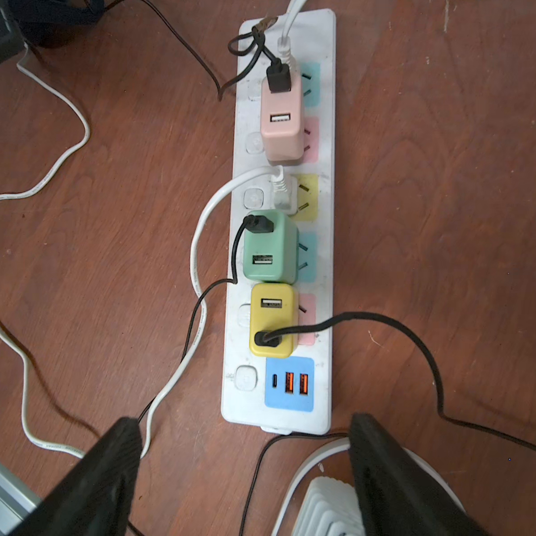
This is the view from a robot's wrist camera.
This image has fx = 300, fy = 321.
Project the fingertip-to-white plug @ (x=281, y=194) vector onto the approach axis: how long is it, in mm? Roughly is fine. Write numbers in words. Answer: One hundred thirty-nine millimetres.
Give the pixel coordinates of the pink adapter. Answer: (x=281, y=120)
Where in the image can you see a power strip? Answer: (x=326, y=223)
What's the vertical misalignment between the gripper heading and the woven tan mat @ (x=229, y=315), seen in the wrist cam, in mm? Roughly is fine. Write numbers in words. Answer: Not in this picture.
